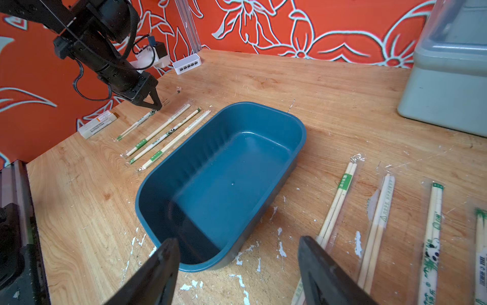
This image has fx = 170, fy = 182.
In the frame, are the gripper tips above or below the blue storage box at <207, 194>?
below

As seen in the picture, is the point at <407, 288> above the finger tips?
no

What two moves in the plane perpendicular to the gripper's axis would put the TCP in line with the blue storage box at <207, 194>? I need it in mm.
54 millimeters left, 102 millimeters down

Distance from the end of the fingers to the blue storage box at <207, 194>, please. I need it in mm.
approximately 197 millimeters

